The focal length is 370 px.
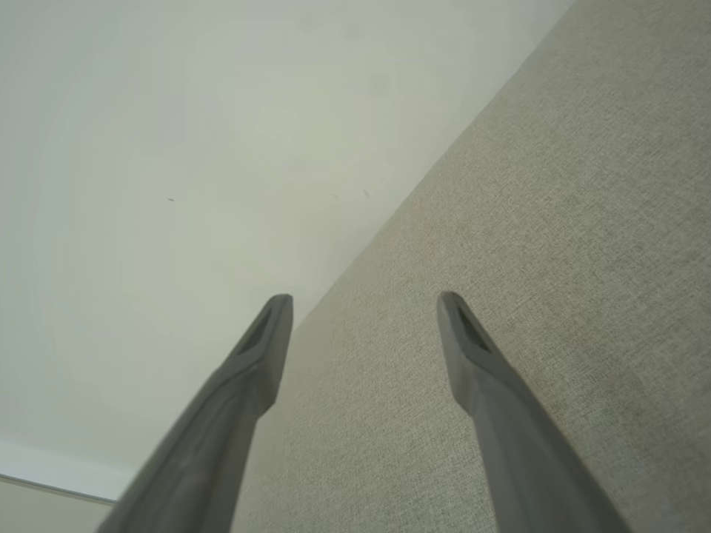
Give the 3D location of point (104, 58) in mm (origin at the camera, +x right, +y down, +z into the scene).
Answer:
(-327, -273, 506)

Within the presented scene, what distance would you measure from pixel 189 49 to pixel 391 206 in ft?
1.13

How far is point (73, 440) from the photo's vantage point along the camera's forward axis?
0.99 metres

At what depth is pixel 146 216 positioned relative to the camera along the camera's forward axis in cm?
63.2

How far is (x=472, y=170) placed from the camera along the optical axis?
0.32 m

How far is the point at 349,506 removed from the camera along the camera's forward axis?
0.24 meters

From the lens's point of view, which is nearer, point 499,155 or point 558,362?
point 558,362

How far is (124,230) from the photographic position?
2.122 ft

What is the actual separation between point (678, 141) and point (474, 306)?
133mm

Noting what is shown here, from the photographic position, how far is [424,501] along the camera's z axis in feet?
0.63

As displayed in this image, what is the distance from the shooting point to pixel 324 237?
641mm

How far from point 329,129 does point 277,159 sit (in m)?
0.09

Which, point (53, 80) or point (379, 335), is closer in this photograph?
point (379, 335)

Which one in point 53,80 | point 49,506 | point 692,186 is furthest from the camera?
point 49,506

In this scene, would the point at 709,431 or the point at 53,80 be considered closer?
the point at 709,431

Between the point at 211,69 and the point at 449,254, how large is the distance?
432mm

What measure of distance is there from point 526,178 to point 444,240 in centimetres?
7.7

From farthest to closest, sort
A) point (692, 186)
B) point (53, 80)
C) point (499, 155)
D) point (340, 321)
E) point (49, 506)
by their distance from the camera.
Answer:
point (49, 506)
point (53, 80)
point (340, 321)
point (499, 155)
point (692, 186)

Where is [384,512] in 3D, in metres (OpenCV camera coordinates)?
(0.018, 0.151, 0.211)

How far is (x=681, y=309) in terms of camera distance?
13.4cm

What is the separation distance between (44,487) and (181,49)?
45.75 inches

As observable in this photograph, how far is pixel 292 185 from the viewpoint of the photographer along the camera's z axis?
59.3cm

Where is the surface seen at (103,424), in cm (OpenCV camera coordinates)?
(-66.0, 41.4, 95.1)
